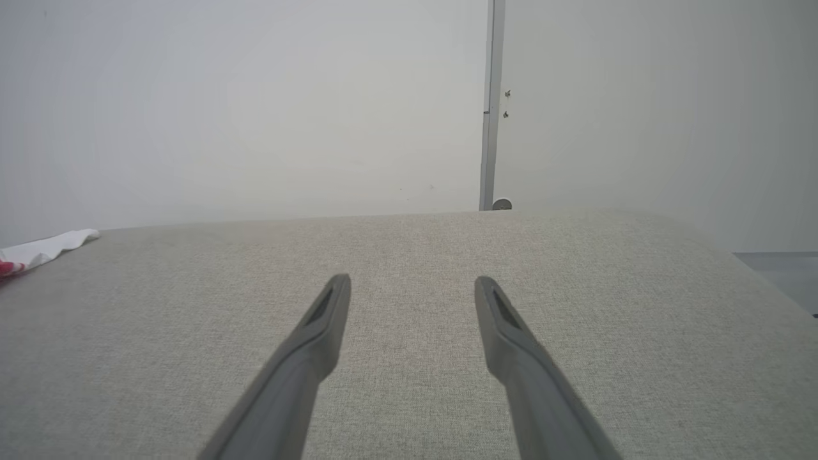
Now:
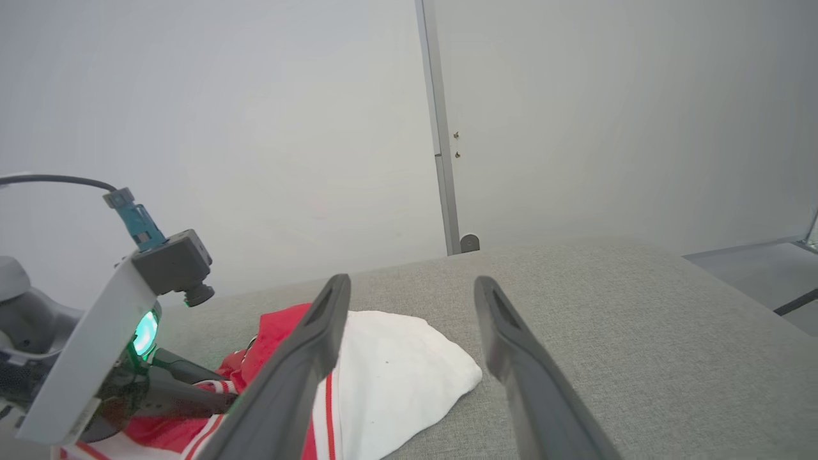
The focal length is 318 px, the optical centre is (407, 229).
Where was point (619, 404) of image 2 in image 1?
[629, 345]
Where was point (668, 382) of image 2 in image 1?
[678, 336]
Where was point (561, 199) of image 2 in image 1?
[601, 177]
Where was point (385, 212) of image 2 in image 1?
[423, 162]
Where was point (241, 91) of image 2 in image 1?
[304, 20]
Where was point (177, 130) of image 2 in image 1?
[238, 52]
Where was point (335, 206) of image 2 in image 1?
[377, 148]
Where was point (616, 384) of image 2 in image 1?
[628, 330]
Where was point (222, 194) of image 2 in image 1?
[273, 121]
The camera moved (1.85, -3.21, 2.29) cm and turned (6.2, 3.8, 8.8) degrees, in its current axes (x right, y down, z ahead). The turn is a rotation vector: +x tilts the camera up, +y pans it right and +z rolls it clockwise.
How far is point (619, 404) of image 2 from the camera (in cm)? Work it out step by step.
Match in image 1: (629, 345)
Lens distortion: small
Corrected for the turn = (629, 345) rotated by (-6.2, -3.8, -8.8) degrees = (624, 345)
Shift in y = 345 - 404 = -59 px
Pixels from centre = 345 - 229 = 116 px
Depth = (focal length * move down - pixels from centre * move ahead) / shift = (318 * (-3.21) - 116 * 2.29) / (-59) = (-1020.78 - 265.64) / (-59) = -1286.42 / (-59) = 21.8 cm
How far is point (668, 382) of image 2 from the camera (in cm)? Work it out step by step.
Match in image 1: (678, 336)
Lens distortion: small
Corrected for the turn = (678, 336) rotated by (-6.2, -3.8, -8.8) degrees = (667, 327)
Shift in y = 327 - 382 = -55 px
Pixels from centre = 327 - 229 = 98 px
Depth = (focal length * move down - pixels from centre * move ahead) / shift = (318 * (-3.21) - 98 * 2.29) / (-55) = (-1020.78 - 224.42) / (-55) = -1245.2 / (-55) = 22.6 cm
